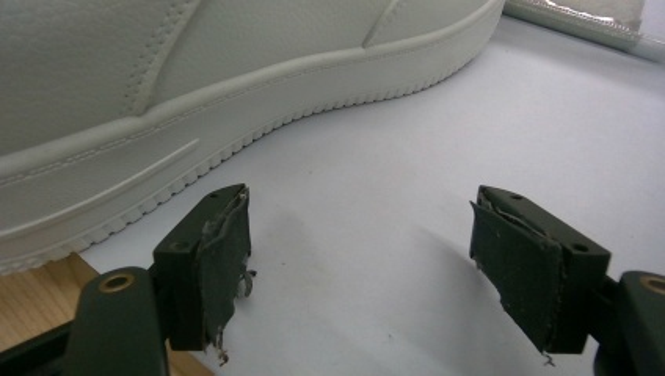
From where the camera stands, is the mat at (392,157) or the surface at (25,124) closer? surface at (25,124)
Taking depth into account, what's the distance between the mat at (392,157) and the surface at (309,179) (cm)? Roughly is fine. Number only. 4
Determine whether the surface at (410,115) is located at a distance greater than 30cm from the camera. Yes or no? No
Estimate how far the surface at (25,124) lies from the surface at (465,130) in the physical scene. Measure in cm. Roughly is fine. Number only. 15
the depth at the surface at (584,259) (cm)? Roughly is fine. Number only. 6
